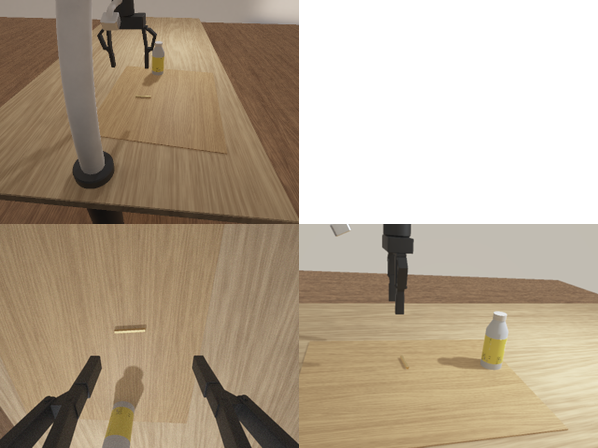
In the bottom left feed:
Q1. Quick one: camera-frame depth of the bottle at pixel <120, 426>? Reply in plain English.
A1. The depth of the bottle at pixel <120, 426> is 0.320 m.

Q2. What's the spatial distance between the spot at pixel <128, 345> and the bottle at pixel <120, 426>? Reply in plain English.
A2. The segment joining the spot at pixel <128, 345> and the bottle at pixel <120, 426> has a length of 0.160 m.

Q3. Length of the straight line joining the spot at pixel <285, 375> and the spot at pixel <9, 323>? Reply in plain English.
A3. The estimated distance from the spot at pixel <9, 323> to the spot at pixel <285, 375> is 0.533 m.

